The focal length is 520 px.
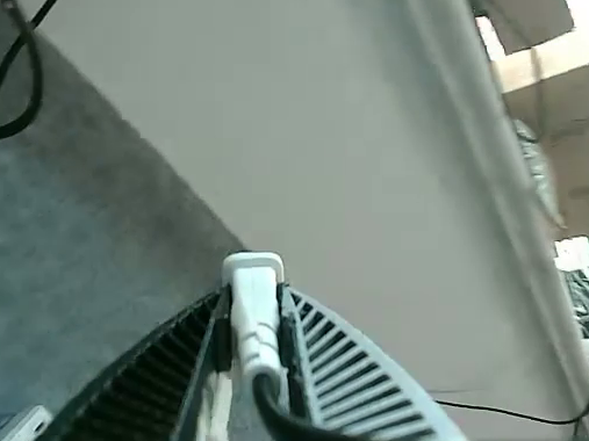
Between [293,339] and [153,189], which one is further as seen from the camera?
[153,189]

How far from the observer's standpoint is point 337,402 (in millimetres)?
91

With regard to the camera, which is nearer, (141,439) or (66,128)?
(141,439)

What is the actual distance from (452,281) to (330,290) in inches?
4.85

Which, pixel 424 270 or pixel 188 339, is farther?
pixel 424 270

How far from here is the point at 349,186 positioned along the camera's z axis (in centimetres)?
47.1

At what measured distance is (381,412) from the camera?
8.8 centimetres

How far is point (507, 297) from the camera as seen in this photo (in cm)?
54.8

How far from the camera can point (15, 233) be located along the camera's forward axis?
0.315 meters

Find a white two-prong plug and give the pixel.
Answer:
(250, 302)

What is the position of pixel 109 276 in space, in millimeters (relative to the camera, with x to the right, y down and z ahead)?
(-132, 40, 368)

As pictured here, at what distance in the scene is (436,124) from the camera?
17.02 inches

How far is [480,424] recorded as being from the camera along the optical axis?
0.692 metres

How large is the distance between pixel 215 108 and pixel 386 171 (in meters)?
0.155

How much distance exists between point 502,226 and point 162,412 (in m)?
0.457

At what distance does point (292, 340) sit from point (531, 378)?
612 mm

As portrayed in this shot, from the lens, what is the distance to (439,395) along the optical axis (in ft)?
2.154

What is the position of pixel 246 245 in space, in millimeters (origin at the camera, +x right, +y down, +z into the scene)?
(-47, 25, 519)
